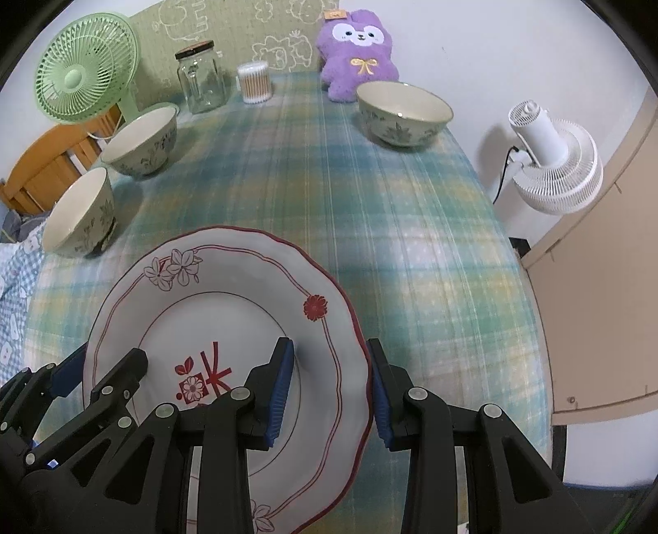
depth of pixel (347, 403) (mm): 94
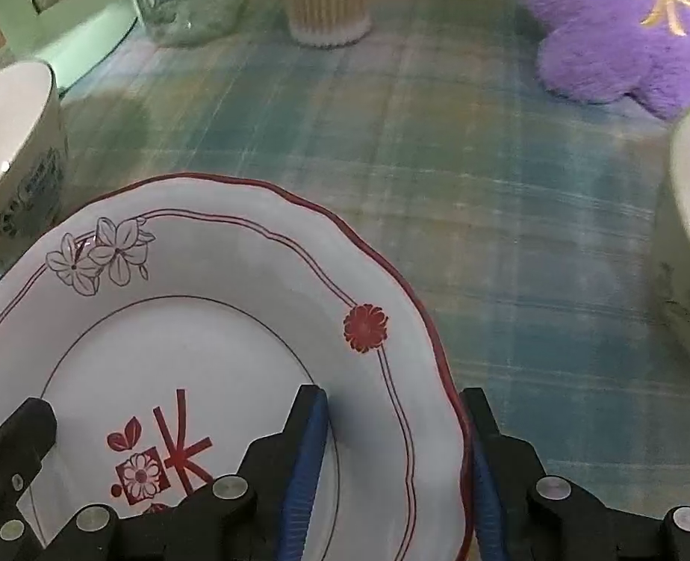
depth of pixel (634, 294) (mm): 169
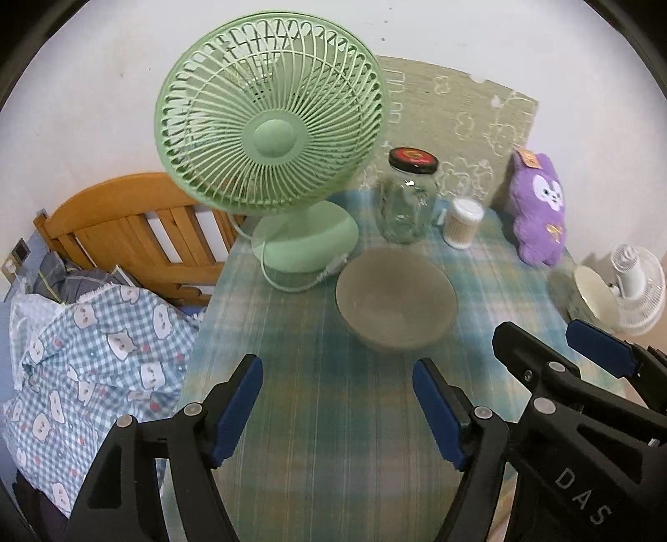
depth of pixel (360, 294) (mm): 269
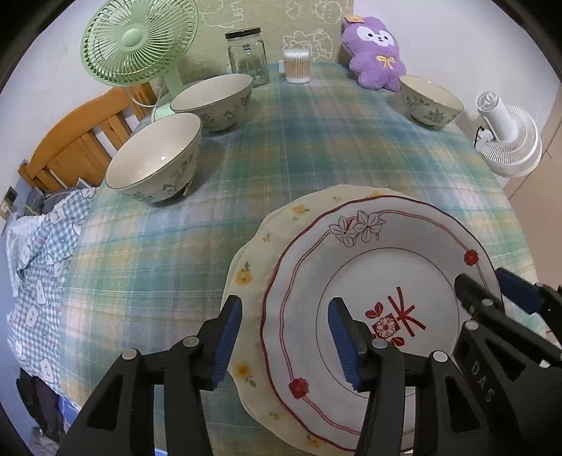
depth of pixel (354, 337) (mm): 78
